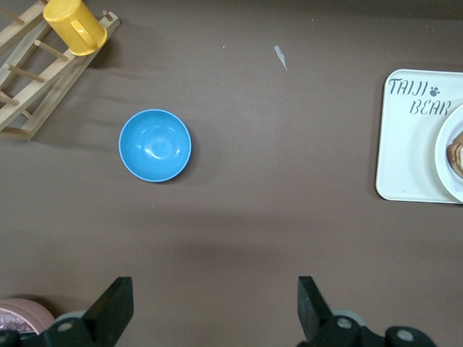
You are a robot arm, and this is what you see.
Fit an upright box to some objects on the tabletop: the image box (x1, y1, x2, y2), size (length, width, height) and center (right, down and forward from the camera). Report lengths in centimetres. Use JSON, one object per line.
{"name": "blue bowl", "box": [119, 109, 192, 182], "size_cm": [13.4, 13.2, 4.2], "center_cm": [-14.6, -5.4, 55.1]}

